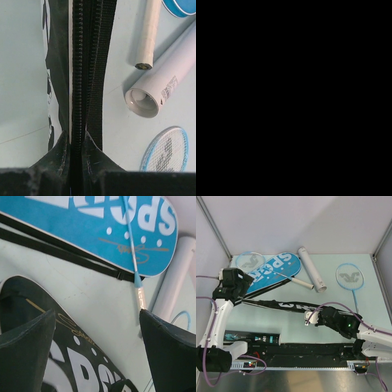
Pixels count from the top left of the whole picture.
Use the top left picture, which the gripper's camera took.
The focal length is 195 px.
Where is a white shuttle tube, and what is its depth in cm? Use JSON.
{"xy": [175, 66], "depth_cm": 35.2}
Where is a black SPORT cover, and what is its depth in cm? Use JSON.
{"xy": [78, 56], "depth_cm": 9.8}
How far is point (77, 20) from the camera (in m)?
0.095
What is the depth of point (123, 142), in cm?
38.0
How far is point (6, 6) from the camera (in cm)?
21.6
